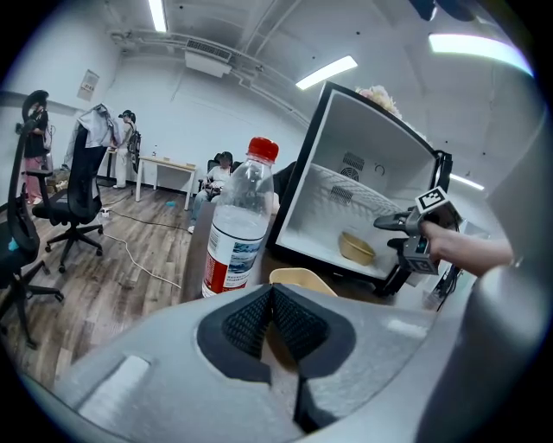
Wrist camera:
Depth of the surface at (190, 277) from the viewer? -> The distance between the camera and the surface at (190, 277) comes out to 194 millimeters.
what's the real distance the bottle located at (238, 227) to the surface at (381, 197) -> From the bottle located at (238, 227) to the surface at (381, 197) it is 388 millimeters.
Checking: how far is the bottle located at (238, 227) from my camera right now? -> Measured from the camera, the bottle located at (238, 227) is 128 millimeters away.
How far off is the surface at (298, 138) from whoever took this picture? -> The picture puts the surface at (298, 138) at a depth of 3103 millimeters.
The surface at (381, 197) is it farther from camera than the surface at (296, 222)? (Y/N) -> N
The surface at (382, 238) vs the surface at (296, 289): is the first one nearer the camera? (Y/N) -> N
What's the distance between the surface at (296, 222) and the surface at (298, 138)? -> The surface at (296, 222) and the surface at (298, 138) are 3421 millimeters apart.
